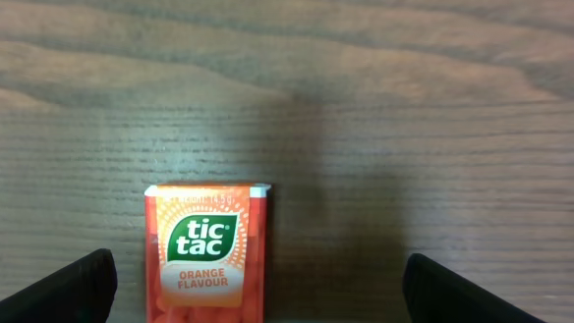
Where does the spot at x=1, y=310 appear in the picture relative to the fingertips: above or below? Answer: Below
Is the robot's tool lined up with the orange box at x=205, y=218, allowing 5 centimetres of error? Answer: Yes
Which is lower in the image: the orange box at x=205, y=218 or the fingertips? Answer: The fingertips
